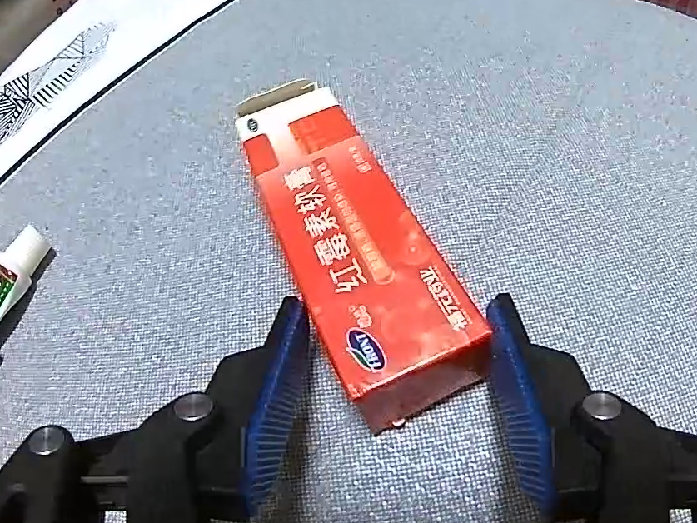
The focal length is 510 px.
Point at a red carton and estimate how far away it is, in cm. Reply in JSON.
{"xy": [364, 258], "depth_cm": 11.9}
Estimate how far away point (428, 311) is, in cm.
10.8
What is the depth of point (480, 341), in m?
0.104
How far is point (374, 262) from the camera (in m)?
0.118
